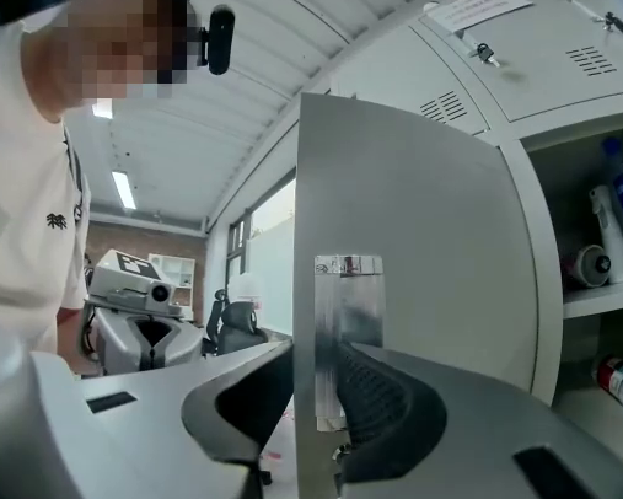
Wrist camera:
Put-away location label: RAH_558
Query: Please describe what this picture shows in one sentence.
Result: A wide-angle view from a gripper shows its jaws at an open grey locker door, with a person in a white shirt on the left, a second gripper-like device behind, and shelves holding a few items on the right.
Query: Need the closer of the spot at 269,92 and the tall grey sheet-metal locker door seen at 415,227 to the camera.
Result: the tall grey sheet-metal locker door seen at 415,227
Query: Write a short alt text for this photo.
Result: A gripper with black finger pads holds the edge of an open grey metal locker door while a person stands nearby.
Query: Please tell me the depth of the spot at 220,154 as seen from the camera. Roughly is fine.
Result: about 7 ft
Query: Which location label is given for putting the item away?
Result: The label is RAH_558.
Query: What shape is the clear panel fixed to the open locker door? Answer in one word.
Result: Rectangular
